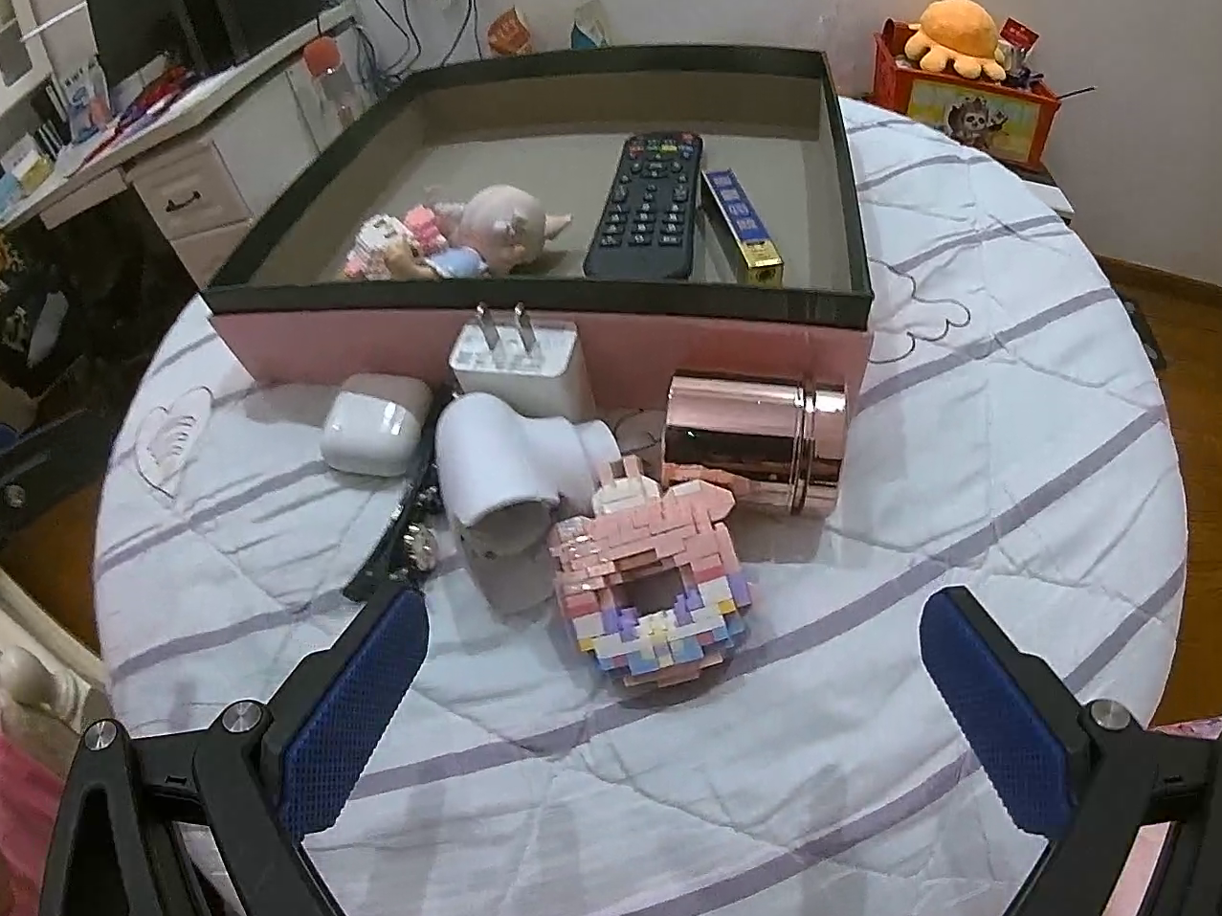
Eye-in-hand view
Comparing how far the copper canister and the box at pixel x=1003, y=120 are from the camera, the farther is the box.
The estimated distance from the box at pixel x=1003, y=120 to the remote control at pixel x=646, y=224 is 947 mm.
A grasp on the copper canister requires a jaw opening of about 51 mm.
